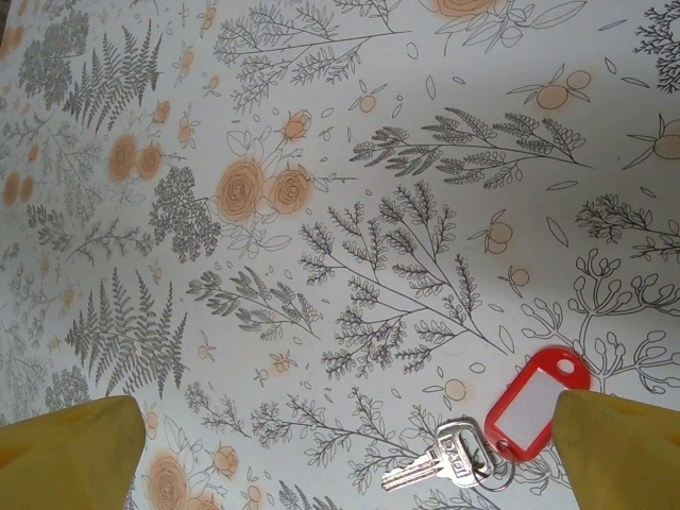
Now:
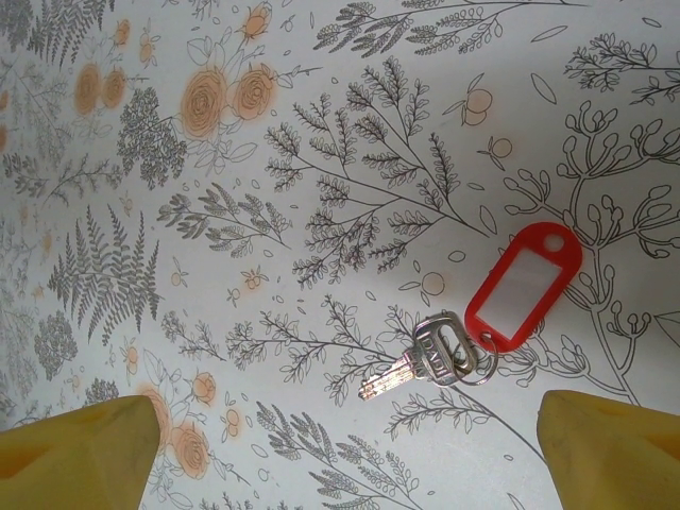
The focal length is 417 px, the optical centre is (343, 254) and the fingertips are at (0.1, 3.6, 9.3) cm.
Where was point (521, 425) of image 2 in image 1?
out of view
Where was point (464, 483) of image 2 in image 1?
out of view
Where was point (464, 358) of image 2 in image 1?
[482, 462]
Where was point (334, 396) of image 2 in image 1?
[357, 484]
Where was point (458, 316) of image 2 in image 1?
[478, 422]
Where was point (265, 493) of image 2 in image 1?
out of view
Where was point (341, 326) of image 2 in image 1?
[367, 418]
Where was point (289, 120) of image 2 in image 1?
[324, 221]
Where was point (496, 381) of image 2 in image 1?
[512, 488]
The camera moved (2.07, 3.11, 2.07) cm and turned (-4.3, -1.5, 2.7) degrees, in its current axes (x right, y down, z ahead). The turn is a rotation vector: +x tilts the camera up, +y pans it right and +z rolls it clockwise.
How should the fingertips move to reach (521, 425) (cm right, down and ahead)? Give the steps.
In image 1: out of view, so can't triangulate
Estimated depth: about 13.9 cm
Right of the camera = (x - centre x) * depth / focal length = (521 - 343) * 13.9 / 417 = 5.9 cm
Down from the camera = (y - centre y) * depth / focal length = (425 - 254) * 13.9 / 417 = 5.7 cm
Offset = (right, down, depth) - fingertips = (5.9, 5.7, 13.9) - (0.1, 3.6, 9.3) = (5.8, 2.1, 4.6) cm
Is that point where the fingertips would close? no
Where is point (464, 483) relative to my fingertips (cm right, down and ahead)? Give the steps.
In image 1: out of view, so can't triangulate
Estimated depth: about 14.8 cm
Right of the camera: about 4.4 cm
Down from the camera: about 8.3 cm
Offset = (right, down, depth) - fingertips = (4.4, 8.3, 14.8) - (0.1, 3.6, 9.3) = (4.3, 4.7, 5.5) cm
Is that point where the fingertips would close? no
